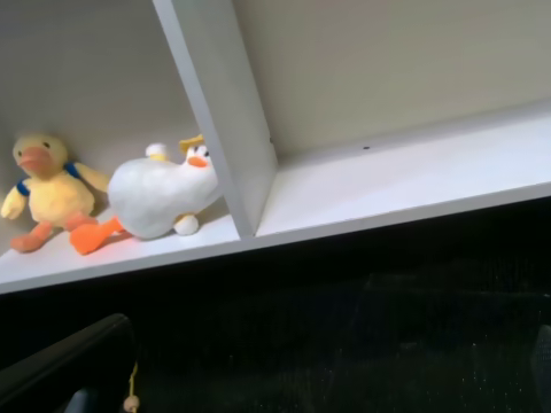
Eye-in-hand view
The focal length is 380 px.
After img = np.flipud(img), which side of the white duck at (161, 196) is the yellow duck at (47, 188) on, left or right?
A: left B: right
A
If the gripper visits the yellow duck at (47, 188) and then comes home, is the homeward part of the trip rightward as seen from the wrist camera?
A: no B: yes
B
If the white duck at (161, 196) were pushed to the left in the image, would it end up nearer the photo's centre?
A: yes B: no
B
